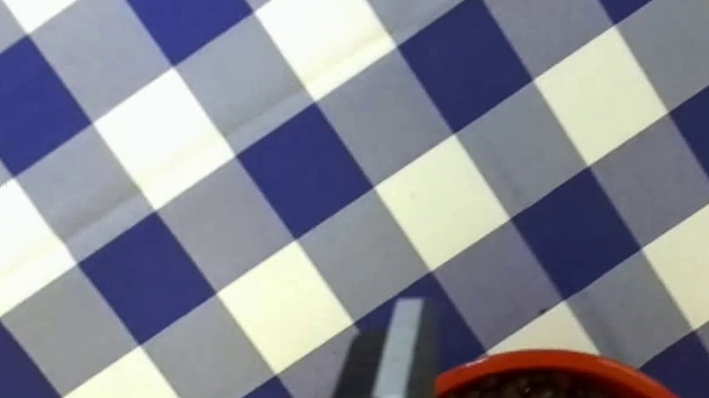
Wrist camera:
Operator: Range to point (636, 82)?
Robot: 34.6cm
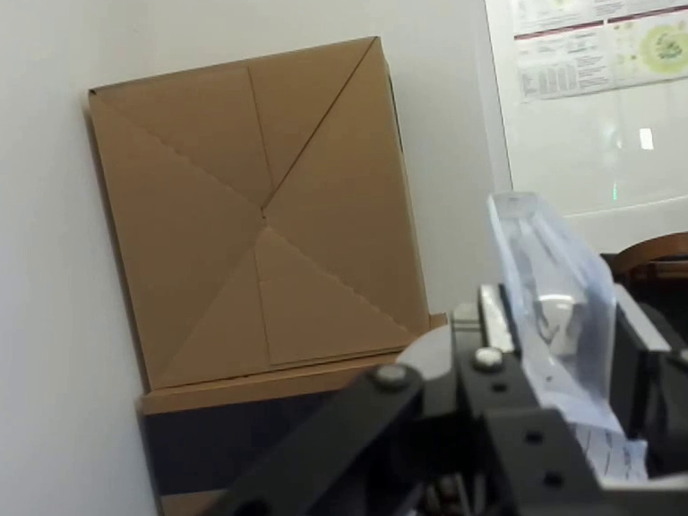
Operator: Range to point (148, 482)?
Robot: 132.5cm
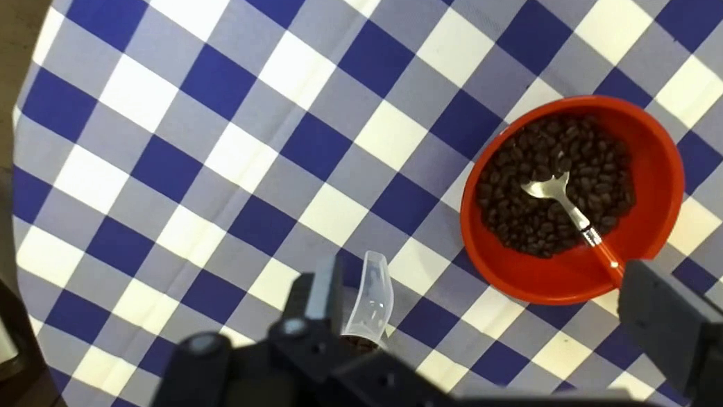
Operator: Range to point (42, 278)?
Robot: 43.8cm
